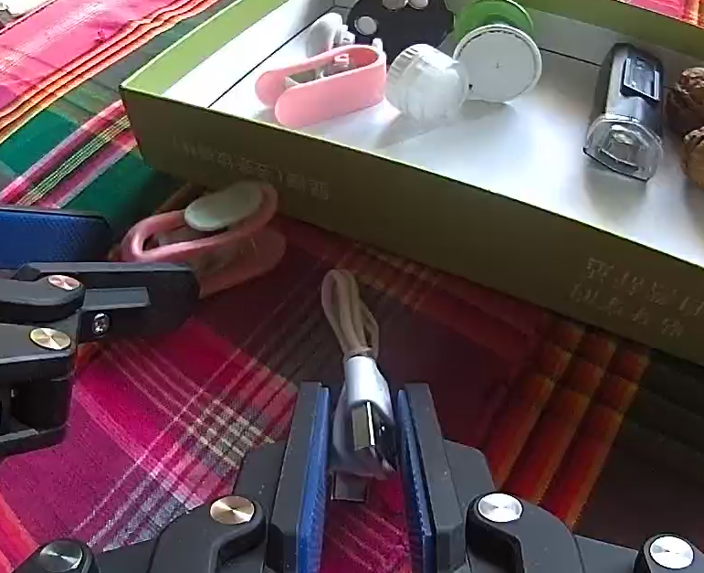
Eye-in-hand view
As far as I can tell, the box @ (544, 230) is 128 millimetres from the camera.
The camera's distance to point (445, 281) comes out to 159 millimetres.
Point (211, 447) has a depth from the camera of 133 millimetres.
The picture puts point (329, 247) at a depth of 170 millimetres.
Between point (293, 203) and point (293, 469), the object deeper in the scene is point (293, 203).
Between point (598, 558) and point (424, 173), the more distant from the lens is point (424, 173).
